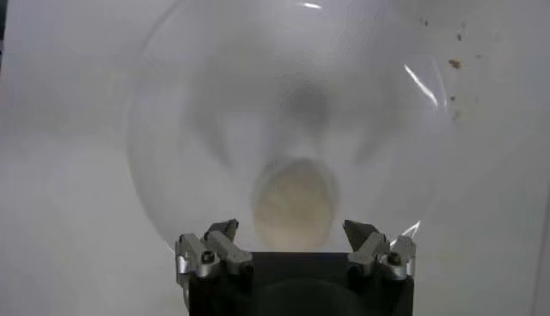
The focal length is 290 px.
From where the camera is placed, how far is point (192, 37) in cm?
26.0

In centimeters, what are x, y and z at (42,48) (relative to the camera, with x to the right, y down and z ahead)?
(-21.6, -10.3, 25.9)

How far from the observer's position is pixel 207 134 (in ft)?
0.906

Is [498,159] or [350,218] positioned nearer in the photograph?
[350,218]

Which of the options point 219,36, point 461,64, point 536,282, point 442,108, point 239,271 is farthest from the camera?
point 536,282

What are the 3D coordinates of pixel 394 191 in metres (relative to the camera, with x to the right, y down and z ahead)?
(0.124, 0.031, 0.301)

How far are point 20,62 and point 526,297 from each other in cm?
60.6

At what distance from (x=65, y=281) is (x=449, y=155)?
16.53 inches

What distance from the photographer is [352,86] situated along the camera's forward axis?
293 mm

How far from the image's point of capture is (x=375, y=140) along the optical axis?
29.9 centimetres

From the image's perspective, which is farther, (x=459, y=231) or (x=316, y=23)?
(x=459, y=231)

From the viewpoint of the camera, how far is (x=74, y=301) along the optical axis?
0.275m

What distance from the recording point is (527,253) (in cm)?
34.6

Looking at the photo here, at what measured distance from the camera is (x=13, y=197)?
0.262 meters

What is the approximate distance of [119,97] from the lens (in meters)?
0.269

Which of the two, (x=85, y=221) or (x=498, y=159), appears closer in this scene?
(x=85, y=221)

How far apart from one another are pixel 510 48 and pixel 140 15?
40.2 cm

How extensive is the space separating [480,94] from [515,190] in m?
0.124

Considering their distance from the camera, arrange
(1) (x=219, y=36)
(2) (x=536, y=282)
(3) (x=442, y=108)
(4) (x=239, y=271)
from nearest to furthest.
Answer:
1. (4) (x=239, y=271)
2. (1) (x=219, y=36)
3. (3) (x=442, y=108)
4. (2) (x=536, y=282)

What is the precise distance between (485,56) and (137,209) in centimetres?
41.1

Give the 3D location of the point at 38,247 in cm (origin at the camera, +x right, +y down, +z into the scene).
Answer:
(-22.7, 8.2, 26.7)

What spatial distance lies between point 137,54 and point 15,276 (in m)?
0.238

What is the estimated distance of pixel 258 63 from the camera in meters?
0.279
